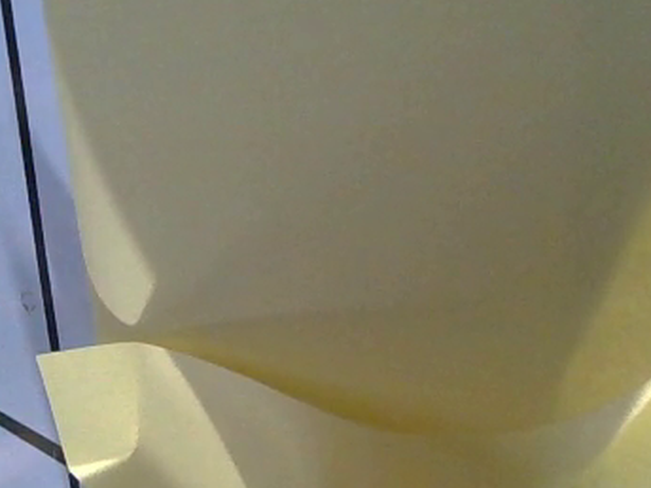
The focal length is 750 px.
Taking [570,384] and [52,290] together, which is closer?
[570,384]

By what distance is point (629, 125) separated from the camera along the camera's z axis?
0.190 ft

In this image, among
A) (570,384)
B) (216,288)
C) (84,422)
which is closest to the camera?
(570,384)

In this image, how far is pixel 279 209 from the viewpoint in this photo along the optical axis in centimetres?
8.5

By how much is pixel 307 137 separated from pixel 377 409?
0.030m

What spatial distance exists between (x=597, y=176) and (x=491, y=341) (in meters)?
0.017

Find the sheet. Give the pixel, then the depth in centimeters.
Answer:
(445, 154), 6.9 centimeters

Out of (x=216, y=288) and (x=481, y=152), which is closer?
(x=481, y=152)

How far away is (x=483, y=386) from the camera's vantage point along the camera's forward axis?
0.226 ft

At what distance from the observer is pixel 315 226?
0.081m

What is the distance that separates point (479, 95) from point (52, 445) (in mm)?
114

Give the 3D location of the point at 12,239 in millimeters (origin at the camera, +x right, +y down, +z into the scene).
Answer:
(-58, -1, 138)

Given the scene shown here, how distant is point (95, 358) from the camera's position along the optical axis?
0.112 metres

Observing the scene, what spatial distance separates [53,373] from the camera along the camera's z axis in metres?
0.117

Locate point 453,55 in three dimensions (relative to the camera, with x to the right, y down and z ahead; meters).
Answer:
(0.011, -0.016, 0.068)

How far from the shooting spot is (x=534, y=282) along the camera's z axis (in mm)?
64

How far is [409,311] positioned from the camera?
0.074 meters
